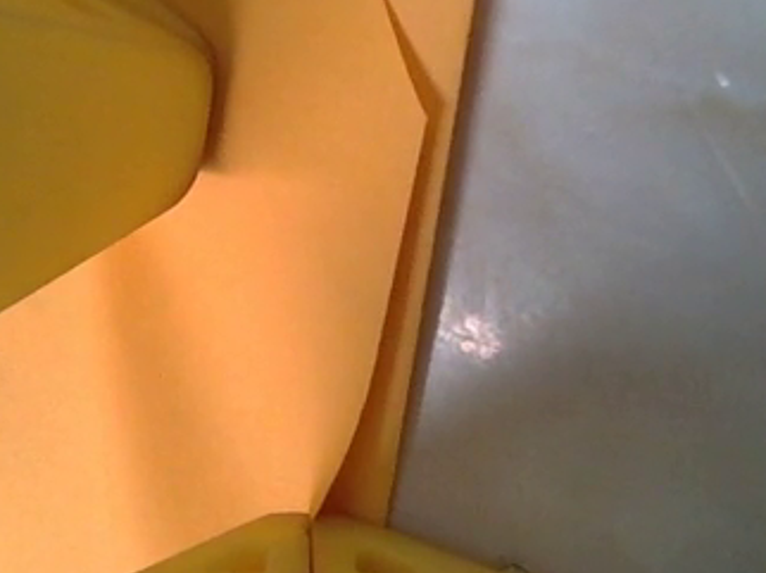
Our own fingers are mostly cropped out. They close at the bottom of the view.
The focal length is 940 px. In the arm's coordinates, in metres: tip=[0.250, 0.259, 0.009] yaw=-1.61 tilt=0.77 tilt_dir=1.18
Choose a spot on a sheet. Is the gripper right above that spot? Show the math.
Sheet: pixel (258, 345)
Where the gripper would land: (318, 557)
Error right in the picture ≈ -0.007 m
Error up in the picture ≈ 0.022 m
Picture right, in the arm's axes = (cos(yaw), sin(yaw)) = (cos(-1.61), sin(-1.61)) = (-0.039, -0.999)
Picture up, in the arm's axes = (-sin(yaw), cos(yaw)) = (0.999, -0.039)
Move = error right · picture right + error up · picture up = -0.007 · (-0.039, -0.999) + 0.022 · (0.999, -0.039) = (0.022, 0.006) m
Target = tip + move = (0.250, 0.259) + (0.022, 0.006) = (0.272, 0.265) m
Length of the move = √(0.022² + 0.006²) = 0.023 m
Lined up (within 0.02 m)? 0.023 ≥ 0.02, so no
